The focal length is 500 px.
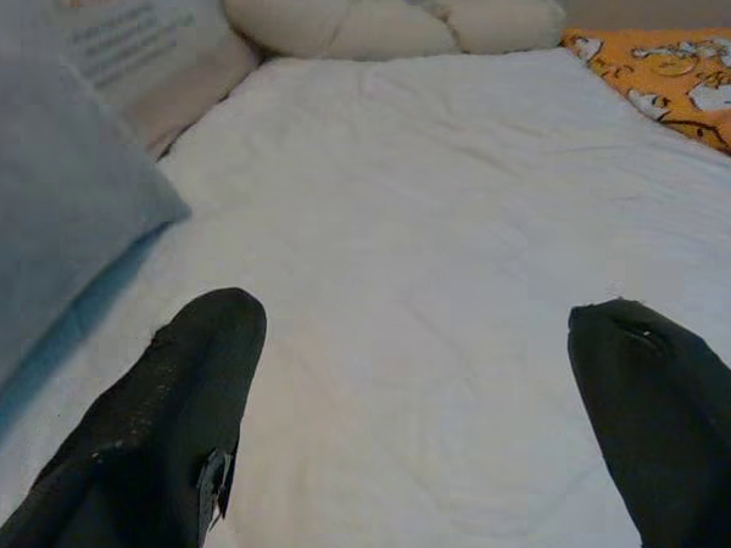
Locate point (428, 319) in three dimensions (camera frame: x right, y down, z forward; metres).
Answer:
(0.050, 0.037, 0.398)

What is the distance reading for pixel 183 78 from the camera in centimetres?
83.9

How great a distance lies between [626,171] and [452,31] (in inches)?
25.04

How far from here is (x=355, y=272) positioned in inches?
17.90

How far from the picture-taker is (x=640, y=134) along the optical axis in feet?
2.297

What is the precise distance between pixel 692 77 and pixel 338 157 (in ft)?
2.184

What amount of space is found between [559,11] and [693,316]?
3.144ft

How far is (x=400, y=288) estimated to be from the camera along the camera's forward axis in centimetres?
43.3

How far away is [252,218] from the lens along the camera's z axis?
54.3cm

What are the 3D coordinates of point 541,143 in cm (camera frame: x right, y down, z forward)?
(24.5, -18.2, 69.1)

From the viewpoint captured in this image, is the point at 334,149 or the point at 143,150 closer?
the point at 143,150

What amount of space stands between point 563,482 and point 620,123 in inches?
24.82

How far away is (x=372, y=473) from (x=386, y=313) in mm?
142

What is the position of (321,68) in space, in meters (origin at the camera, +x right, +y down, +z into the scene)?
(-0.092, -0.420, 1.027)

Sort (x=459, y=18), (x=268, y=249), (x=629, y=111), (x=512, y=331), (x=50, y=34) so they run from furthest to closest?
(x=459, y=18) > (x=629, y=111) > (x=50, y=34) > (x=268, y=249) > (x=512, y=331)

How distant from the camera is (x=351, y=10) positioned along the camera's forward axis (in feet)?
3.506

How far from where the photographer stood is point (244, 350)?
0.092m

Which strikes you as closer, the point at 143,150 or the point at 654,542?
the point at 654,542

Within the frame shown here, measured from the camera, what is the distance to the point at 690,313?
0.393 m

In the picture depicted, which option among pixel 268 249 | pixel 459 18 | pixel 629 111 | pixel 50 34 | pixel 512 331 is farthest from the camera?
pixel 459 18

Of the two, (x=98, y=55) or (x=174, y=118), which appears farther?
(x=174, y=118)

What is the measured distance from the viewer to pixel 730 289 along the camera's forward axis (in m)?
0.417

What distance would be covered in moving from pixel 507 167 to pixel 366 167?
181mm
